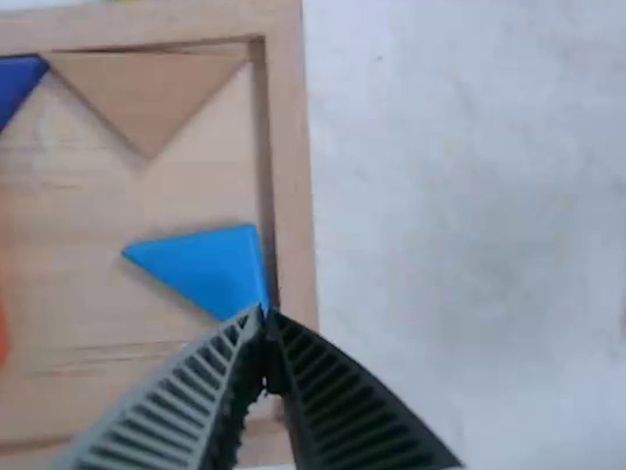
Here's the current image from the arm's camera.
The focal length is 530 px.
how far away is the light blue triangle at x=208, y=269 from the camera in this shot
Report lengths in millimeters.

Roughly 133 millimetres.

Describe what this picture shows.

A dark ribbed gripper is over a shallow wooden tray holding flat coloured pieces, including a light blue triangle, on a pale surface.

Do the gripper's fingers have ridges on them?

Yes, they are ridged.

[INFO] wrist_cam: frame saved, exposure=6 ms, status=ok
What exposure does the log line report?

6 ms

What depth does the camera see the point at x=595, y=55 at (millimeters)?

Roughly 133 millimetres.

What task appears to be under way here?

The gripper seems to be picking up or placing a puzzle piece in a tray.

